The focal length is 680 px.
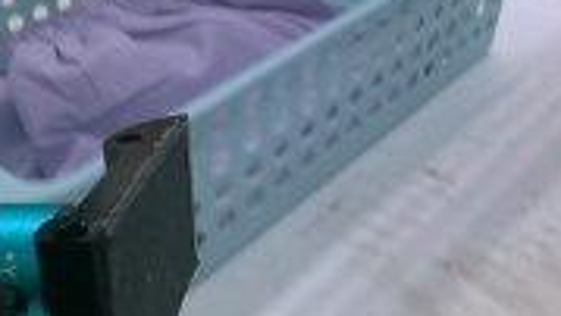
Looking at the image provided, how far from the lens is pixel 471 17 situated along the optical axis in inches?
13.34

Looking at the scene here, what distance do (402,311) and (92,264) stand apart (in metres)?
0.188

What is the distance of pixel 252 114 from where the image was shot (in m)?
0.234

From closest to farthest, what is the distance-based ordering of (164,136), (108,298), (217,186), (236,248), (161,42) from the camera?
(108,298) → (164,136) → (217,186) → (236,248) → (161,42)

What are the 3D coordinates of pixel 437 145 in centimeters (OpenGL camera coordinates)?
(7.6, 0.6, -32.2)

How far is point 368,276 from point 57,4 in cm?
24.1

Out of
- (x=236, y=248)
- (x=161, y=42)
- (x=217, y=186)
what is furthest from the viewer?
(x=161, y=42)

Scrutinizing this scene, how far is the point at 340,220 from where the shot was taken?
0.928 feet

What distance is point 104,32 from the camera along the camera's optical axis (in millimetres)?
334

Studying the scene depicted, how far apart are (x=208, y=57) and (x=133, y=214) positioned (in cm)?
24.8

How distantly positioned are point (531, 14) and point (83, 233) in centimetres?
40.7

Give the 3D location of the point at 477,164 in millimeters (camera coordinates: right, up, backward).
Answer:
(92, -3, -310)

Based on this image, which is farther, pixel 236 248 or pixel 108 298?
pixel 236 248

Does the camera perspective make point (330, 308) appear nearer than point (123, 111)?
Yes

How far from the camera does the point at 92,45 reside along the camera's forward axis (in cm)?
31.6

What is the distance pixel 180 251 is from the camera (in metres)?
0.099

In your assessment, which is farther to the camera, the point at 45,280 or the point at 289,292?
the point at 289,292

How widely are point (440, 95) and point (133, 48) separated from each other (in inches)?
6.22

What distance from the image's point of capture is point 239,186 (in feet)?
0.817

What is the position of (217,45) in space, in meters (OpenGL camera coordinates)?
(-0.030, 0.055, -0.331)

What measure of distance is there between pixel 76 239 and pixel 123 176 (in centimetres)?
1.4

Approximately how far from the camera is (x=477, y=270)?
0.259m

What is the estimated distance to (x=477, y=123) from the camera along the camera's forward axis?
33.5 cm
